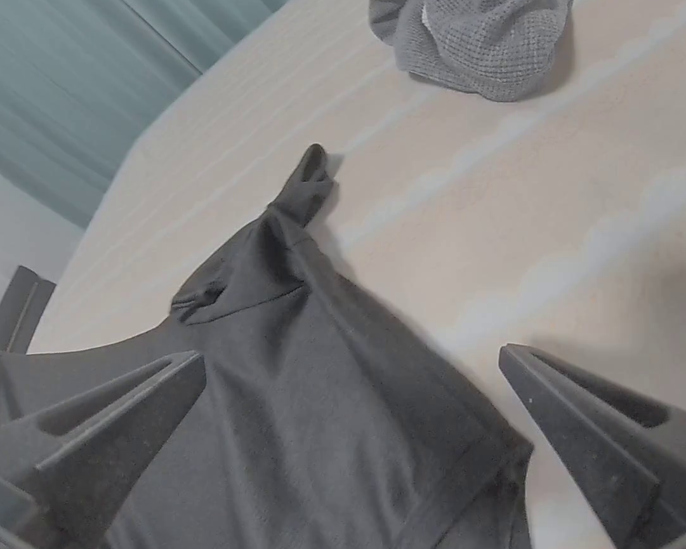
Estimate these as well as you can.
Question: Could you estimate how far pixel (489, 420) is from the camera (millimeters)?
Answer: Estimated at 105 millimetres.

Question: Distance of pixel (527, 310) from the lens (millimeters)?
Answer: 117 millimetres, roughly.

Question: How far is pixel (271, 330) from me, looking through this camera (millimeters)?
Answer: Roughly 175 millimetres from the viewpoint.

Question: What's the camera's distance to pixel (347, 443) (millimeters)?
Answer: I'd estimate 132 millimetres.

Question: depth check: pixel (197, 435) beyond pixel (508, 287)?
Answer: yes

